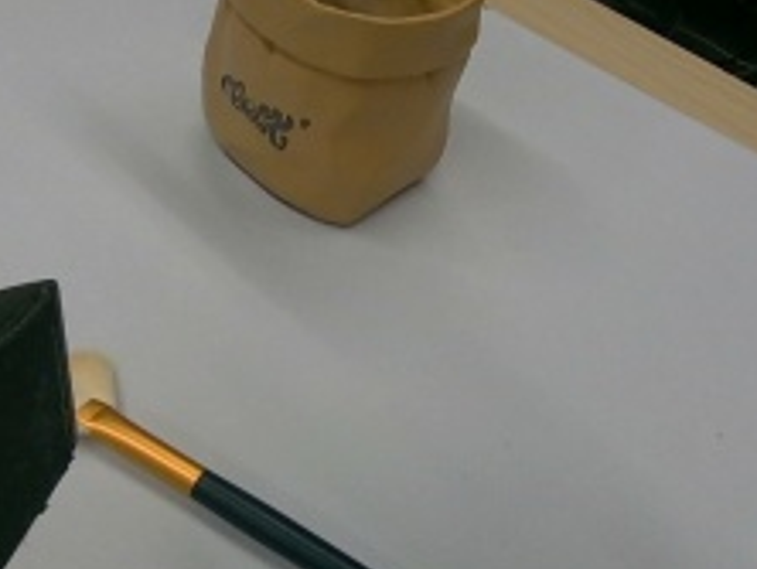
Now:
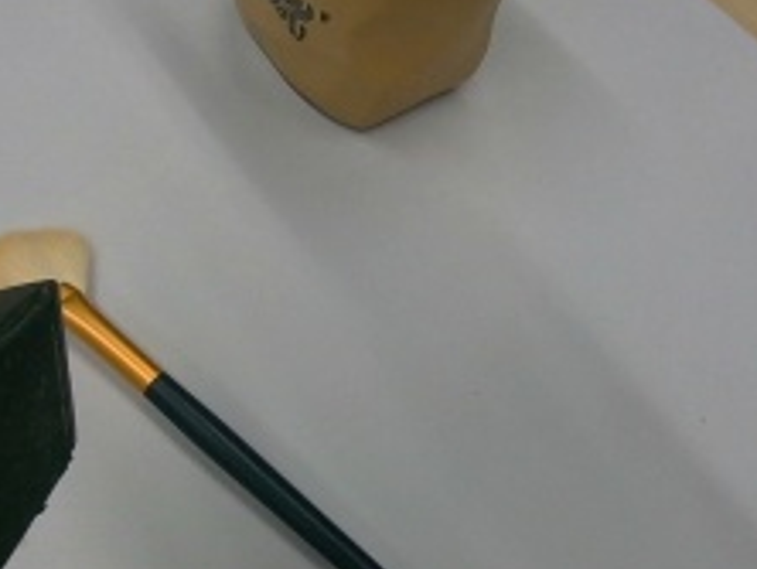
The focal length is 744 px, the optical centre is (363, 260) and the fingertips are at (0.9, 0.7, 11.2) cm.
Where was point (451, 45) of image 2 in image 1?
[418, 135]
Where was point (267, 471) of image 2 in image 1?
[326, 549]
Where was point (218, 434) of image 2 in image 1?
[269, 519]
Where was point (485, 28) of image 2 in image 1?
[444, 118]
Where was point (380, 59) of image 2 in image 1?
[358, 155]
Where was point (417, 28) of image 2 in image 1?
[389, 121]
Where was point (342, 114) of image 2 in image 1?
[326, 212]
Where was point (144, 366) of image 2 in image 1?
[186, 465]
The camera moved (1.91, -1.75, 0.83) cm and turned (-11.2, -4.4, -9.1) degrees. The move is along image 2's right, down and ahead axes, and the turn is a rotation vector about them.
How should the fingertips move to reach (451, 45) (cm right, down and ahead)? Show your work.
In image 1: (418, 135)
Lens distortion: small
With the camera's turn undone = (418, 135) rotated by (11.2, 4.4, 9.1) degrees = (513, -7)
Parallax in x = 513 - 451 = 62 px
Pixels from centre = 513 - 363 = 150 px
Depth = (focal length · move right - pixels from centre · move ahead) / parallax = (744 · 1.91 - 150 · 0.83) / 62 = (1421.04 - 124.5) / 62 = 1296.54 / 62 = 20.9 cm
Right of the camera = (x - centre x) · depth / focal length = (451 - 363) · 20.9 / 744 = 2.5 cm
Down from the camera = (y - centre y) · depth / focal length = (45 - 260) · 20.9 / 744 = -6.0 cm
Offset = (right, down, depth) - fingertips = (2.5, -6.0, 20.9) - (0.9, 0.7, 11.2) = (1.6, -6.7, 9.7) cm
Between the fingers? no
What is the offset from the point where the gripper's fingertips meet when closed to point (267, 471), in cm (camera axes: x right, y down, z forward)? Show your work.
In image 1: (326, 549)
Lens distortion: small
With the camera's turn undone = (326, 549) rotated by (11.2, 4.4, 9.1) degrees = (352, 387)
Parallax in x = 352 - 267 = 85 px
Pixels from centre = 352 - 363 = -11 px
Depth = (focal length · move right - pixels from centre · move ahead) / parallax = (744 · 1.91 - (-11) · 0.83) / 85 = (1421.04 - (-9.13)) / 85 = 1430.17 / 85 = 16.8 cm
Right of the camera = (x - centre x) · depth / focal length = (267 - 363) · 16.8 / 744 = -2.2 cm
Down from the camera = (y - centre y) · depth / focal length = (471 - 260) · 16.8 / 744 = 4.8 cm
Offset = (right, down, depth) - fingertips = (-2.2, 4.8, 16.8) - (0.9, 0.7, 11.2) = (-3.1, 4.1, 5.6) cm
Between the fingers? no
